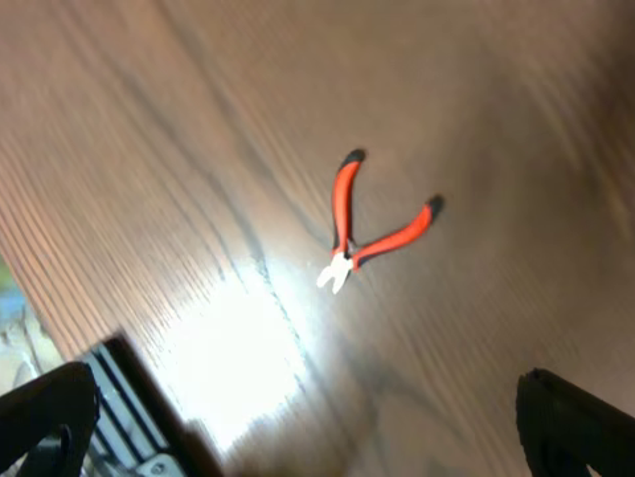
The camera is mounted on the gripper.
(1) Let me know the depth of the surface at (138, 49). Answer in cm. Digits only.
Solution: 37
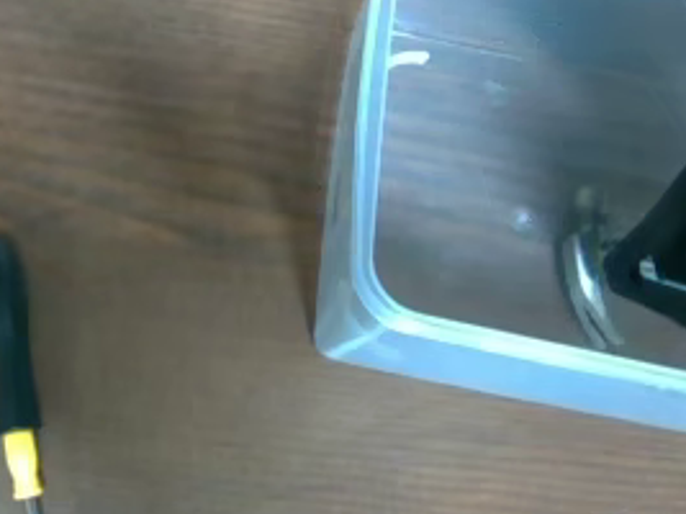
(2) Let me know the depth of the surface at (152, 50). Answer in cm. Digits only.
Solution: 37
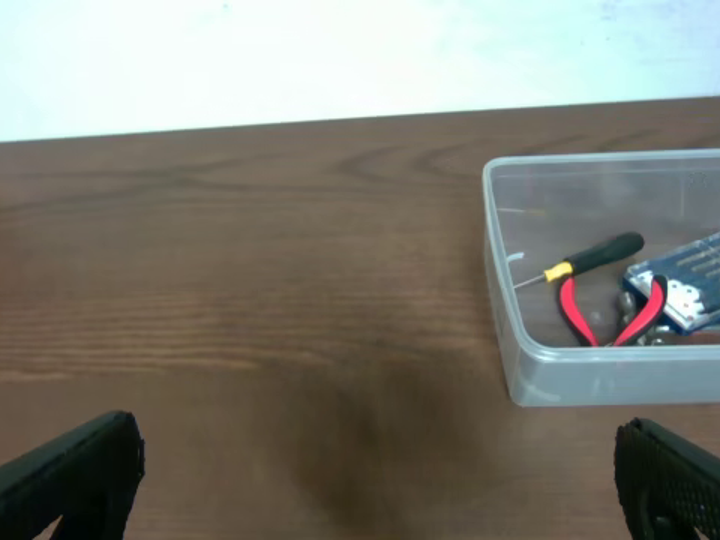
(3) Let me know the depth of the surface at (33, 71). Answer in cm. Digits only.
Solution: 58
